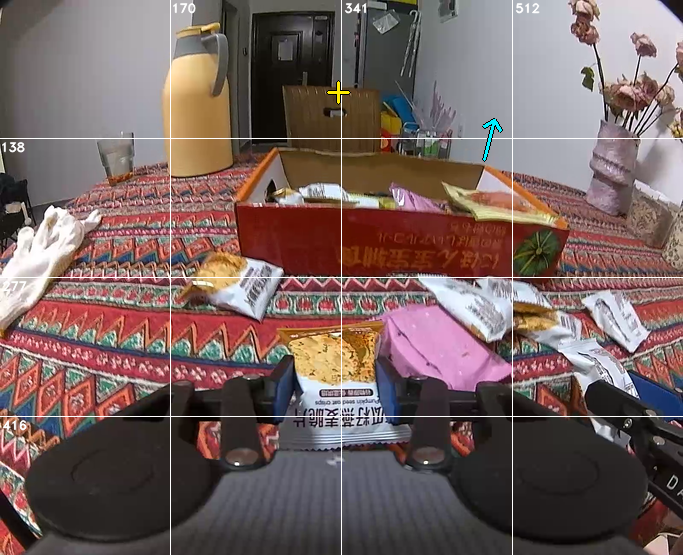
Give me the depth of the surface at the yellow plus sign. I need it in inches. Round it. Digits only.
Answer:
43
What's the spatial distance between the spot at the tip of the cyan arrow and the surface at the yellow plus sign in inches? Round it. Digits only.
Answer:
34
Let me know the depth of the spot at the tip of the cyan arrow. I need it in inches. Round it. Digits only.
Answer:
53
